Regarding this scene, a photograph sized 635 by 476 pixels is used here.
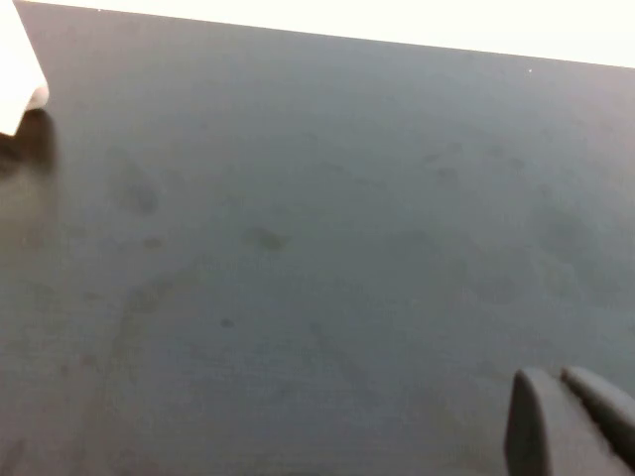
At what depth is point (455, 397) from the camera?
289 millimetres

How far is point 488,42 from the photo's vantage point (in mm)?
601

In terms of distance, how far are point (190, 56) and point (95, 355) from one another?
311mm

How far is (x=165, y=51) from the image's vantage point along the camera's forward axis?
0.508m

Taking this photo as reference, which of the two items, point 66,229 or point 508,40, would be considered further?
point 508,40

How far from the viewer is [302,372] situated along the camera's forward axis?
28.7 cm

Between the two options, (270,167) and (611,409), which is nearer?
(611,409)

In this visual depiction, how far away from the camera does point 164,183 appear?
379mm

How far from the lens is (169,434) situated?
9.99 inches

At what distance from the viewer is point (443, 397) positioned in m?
0.288

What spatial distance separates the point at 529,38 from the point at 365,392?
0.460 metres

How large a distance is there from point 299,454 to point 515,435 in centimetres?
15.5

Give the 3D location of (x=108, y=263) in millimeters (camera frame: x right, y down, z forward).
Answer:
(-110, 7, 322)

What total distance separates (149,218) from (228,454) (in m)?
0.158

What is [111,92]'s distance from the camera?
1.470ft

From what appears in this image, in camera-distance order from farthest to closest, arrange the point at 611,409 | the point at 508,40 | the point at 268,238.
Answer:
1. the point at 508,40
2. the point at 268,238
3. the point at 611,409

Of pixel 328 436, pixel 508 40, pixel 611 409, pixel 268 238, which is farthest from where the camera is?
pixel 508 40

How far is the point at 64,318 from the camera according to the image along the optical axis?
0.954ft

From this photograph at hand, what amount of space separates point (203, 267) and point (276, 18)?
0.341 m

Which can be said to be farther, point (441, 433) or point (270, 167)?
point (270, 167)

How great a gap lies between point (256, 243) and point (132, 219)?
0.239 feet

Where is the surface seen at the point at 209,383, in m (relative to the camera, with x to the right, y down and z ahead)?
(-0.048, 0.061, 0.276)

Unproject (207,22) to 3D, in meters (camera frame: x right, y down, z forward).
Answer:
(-0.100, -0.211, 0.560)
